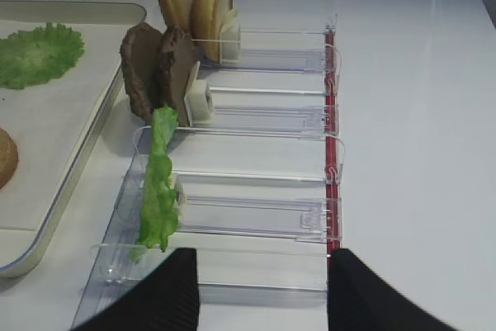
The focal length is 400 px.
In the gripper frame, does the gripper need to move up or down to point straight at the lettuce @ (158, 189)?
Move the gripper down.
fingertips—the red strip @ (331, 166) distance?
The gap is 10.3in.
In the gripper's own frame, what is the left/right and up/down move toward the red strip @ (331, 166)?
The gripper should go 2.5in right and 2.1in down.
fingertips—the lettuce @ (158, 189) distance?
The gap is 5.8in.
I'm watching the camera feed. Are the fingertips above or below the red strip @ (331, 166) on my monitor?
The fingertips appear below the red strip @ (331, 166) in the image.
